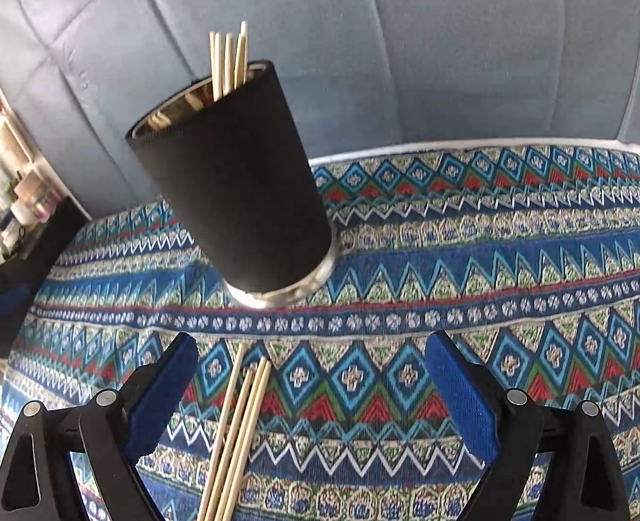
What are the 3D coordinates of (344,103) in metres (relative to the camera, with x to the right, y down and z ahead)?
(0.028, -0.167, 0.290)

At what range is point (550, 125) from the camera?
0.857ft

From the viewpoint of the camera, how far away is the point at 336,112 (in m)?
0.300

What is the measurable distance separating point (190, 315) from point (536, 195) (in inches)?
14.26

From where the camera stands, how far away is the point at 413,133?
31.1 cm

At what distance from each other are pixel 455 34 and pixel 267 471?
0.395 m

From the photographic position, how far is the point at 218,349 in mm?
231

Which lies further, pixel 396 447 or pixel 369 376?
pixel 369 376

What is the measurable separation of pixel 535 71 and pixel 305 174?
0.935 feet

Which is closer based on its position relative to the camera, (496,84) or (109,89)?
(496,84)

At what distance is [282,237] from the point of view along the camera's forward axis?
0.207 meters

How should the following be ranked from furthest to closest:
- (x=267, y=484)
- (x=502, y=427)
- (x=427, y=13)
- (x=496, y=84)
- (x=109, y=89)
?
(x=109, y=89)
(x=496, y=84)
(x=427, y=13)
(x=267, y=484)
(x=502, y=427)

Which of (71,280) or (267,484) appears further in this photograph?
(71,280)

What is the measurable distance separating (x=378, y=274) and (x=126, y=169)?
40.2 centimetres

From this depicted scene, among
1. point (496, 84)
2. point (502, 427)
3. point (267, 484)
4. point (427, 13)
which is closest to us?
point (502, 427)

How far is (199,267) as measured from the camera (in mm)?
290

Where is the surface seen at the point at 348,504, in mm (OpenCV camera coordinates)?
(19, 148, 137)

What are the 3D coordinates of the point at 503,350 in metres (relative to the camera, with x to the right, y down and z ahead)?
(0.127, 0.062, 0.173)

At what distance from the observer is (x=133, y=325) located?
268 mm

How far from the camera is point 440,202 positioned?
270mm

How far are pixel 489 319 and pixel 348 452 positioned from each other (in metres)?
0.132

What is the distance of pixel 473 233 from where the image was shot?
0.780 feet

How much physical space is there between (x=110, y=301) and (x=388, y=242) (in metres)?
0.327
